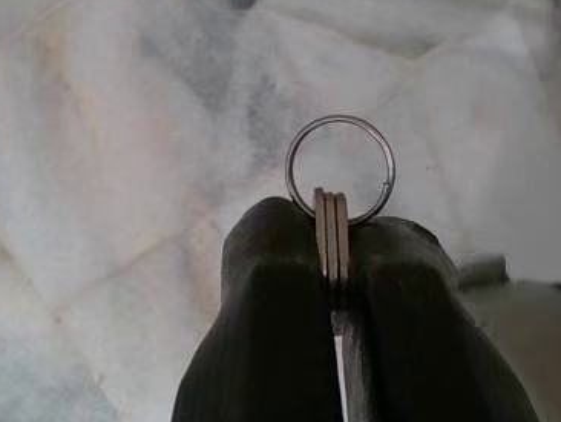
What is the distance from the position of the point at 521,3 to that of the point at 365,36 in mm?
165

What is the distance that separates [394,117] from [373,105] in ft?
0.085

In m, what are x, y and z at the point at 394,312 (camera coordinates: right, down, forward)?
(0.012, 0.011, 0.067)

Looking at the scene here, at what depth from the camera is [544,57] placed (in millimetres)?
644

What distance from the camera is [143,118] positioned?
2.210ft

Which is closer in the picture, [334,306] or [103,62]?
[334,306]

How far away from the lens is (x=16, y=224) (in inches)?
27.11

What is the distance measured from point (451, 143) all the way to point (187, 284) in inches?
12.48

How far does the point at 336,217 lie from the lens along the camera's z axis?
0.299ft

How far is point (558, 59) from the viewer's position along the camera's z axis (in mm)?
643

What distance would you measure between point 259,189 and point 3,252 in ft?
0.959

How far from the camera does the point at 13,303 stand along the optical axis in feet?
2.269

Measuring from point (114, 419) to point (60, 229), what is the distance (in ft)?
0.711

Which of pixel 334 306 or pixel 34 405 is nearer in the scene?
pixel 334 306

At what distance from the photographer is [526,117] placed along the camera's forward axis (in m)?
0.647

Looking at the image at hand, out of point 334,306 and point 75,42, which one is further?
point 75,42

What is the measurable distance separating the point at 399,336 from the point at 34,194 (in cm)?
68.4

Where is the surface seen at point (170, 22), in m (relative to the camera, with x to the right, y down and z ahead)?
(-0.118, -0.201, 0.668)

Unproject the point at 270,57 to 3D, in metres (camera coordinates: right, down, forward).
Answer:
(-0.011, -0.162, 0.661)

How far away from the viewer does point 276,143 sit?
26.14 inches

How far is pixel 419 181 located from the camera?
2.151 feet
